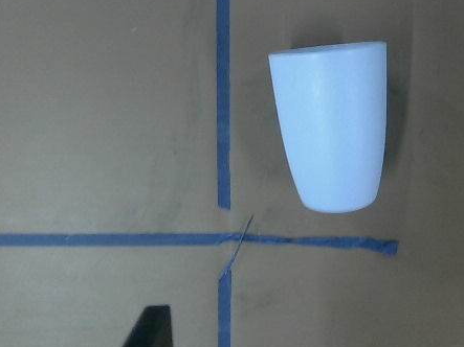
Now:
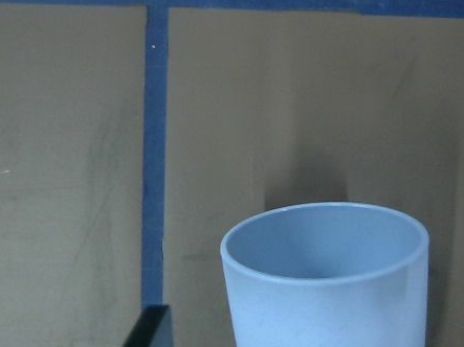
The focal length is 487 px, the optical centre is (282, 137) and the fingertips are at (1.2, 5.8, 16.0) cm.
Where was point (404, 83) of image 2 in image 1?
out of view
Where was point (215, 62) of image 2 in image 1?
out of view
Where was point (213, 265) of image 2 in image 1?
[261, 88]
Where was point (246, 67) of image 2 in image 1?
out of view
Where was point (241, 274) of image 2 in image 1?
[282, 62]
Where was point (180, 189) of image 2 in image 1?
[239, 40]
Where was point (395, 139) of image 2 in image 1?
[372, 5]
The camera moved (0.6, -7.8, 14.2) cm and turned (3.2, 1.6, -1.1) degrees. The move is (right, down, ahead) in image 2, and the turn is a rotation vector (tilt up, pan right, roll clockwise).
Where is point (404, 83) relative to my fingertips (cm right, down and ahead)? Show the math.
Match in image 1: out of view, so can't triangulate
Depth ≈ 22.4 cm
Right of the camera = (x − centre x) × depth ÷ focal length = (404 − 282) × 22.4 ÷ 487 = 5.6 cm
Down from the camera = (y − centre y) × depth ÷ focal length = (83 − 137) × 22.4 ÷ 487 = -2.5 cm
Offset = (right, down, depth) − fingertips = (5.6, -2.5, 22.4) − (1.2, 5.8, 16.0) = (4.4, -8.3, 6.4) cm
If I closed now, would that point be between the fingertips? no
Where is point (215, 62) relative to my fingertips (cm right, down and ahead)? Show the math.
Match in image 1: out of view, so can't triangulate
Depth ≈ 22.0 cm
Right of the camera = (x − centre x) × depth ÷ focal length = (215 − 282) × 22.0 ÷ 487 = -3.0 cm
Down from the camera = (y − centre y) × depth ÷ focal length = (62 − 137) × 22.0 ÷ 487 = -3.4 cm
Offset = (right, down, depth) − fingertips = (-3.0, -3.4, 22.0) − (1.2, 5.8, 16.0) = (-4.2, -9.2, 6.0) cm
If I closed now, would that point be between the fingertips? no
